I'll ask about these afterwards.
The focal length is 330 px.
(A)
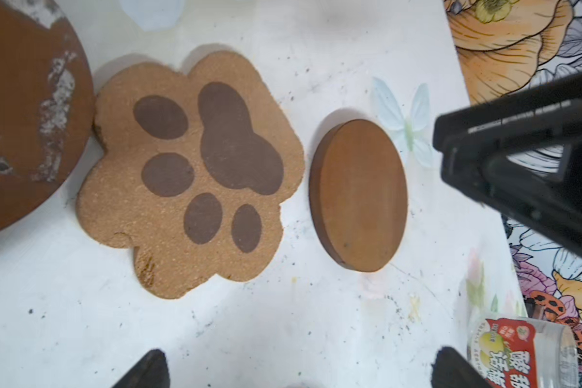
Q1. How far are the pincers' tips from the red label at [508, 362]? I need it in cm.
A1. I estimate 34.3 centimetres.

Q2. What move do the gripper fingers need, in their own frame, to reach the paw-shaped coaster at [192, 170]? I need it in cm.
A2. 5.5 centimetres left, 1.9 centimetres up and 9.1 centimetres forward, gripper frame.

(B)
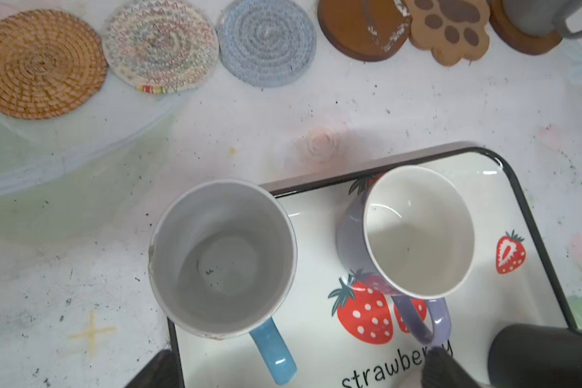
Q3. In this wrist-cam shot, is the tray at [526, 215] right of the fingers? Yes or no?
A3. Yes

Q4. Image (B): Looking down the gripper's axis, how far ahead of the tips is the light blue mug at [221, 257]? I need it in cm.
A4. The light blue mug at [221, 257] is 16.3 centimetres ahead.

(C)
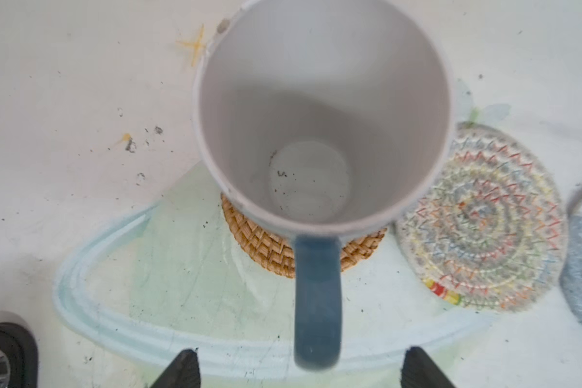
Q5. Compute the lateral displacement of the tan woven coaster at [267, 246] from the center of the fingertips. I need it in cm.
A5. About 1.9 centimetres left.

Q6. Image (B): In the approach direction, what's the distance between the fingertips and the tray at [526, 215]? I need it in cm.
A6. 22.0 centimetres more.

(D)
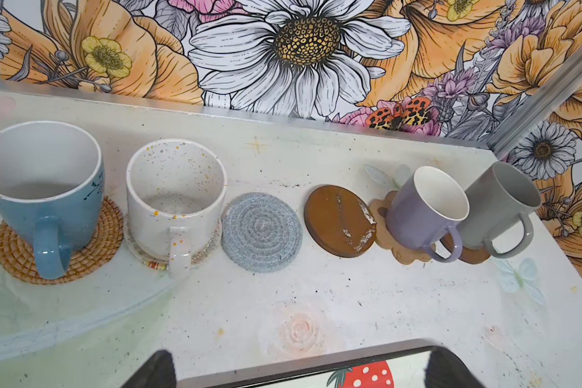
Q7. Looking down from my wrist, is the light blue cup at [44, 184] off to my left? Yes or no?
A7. Yes

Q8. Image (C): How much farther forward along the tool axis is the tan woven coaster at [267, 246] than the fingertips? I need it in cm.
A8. Close to 9.7 centimetres.

